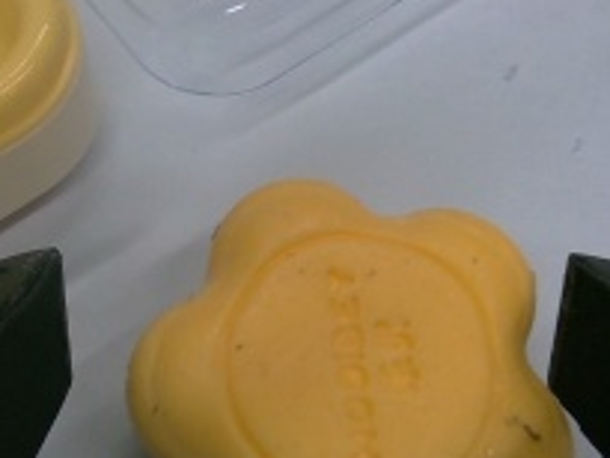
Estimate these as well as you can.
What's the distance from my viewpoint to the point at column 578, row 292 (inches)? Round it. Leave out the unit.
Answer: 4
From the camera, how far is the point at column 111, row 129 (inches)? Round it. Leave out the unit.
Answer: 5
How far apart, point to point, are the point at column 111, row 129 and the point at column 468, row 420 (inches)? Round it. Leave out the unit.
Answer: 4
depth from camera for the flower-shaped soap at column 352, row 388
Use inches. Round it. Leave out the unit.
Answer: 3
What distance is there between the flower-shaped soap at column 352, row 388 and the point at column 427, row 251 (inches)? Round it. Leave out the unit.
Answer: 1
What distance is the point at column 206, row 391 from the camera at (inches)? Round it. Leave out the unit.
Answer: 3
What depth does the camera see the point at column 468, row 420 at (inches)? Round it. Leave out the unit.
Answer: 3
